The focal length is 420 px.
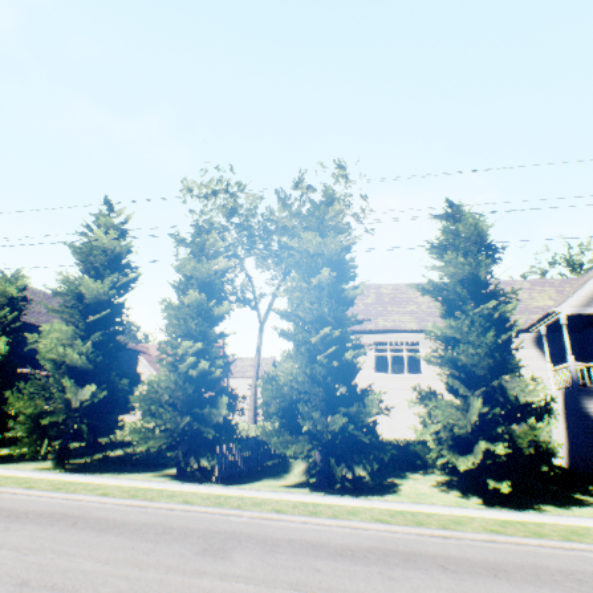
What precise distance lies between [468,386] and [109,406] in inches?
588

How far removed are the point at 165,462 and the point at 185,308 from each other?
26.2ft

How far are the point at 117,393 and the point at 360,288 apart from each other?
11.5 metres

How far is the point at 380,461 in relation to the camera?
710 inches

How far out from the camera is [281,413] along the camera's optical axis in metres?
16.3

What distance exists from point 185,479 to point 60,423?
637cm

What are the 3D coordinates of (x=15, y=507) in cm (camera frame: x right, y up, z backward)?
(-734, -543, -1162)

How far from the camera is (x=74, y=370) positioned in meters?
18.5

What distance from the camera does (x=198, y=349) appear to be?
57.9 ft

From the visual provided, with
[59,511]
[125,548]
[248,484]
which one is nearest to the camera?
[125,548]

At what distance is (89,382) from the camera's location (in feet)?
63.7

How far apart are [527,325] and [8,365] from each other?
27490 mm

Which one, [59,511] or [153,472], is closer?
[59,511]

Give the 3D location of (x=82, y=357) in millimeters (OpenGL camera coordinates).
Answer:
(-9021, -2499, -18133)

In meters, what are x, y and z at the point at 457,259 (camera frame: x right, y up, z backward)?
(5.78, 1.39, -15.38)

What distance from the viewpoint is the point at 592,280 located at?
773 inches

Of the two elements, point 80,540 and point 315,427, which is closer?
point 80,540

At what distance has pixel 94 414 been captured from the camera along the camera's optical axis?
60.2 ft

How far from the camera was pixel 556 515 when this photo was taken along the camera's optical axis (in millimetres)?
12997

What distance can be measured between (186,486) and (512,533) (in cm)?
988

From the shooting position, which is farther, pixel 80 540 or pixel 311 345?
pixel 311 345

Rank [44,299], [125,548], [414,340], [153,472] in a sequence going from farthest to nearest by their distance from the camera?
[44,299], [414,340], [153,472], [125,548]

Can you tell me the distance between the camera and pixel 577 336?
24.1 metres
